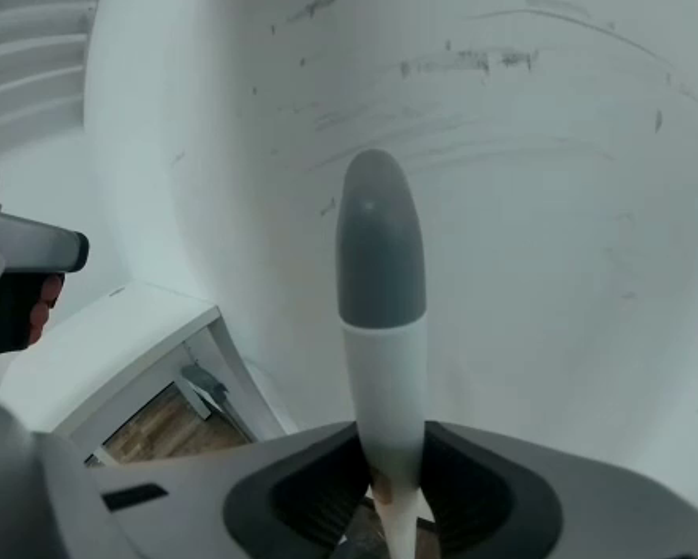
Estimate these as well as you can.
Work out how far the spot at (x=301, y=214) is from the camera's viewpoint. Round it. about 23 cm
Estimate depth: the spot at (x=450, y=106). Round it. about 13 cm
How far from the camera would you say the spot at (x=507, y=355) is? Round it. about 17 cm
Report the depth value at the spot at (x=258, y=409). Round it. about 55 cm
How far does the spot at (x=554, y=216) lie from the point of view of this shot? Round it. about 11 cm
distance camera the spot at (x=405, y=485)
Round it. about 8 cm
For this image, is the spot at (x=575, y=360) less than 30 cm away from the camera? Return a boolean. true
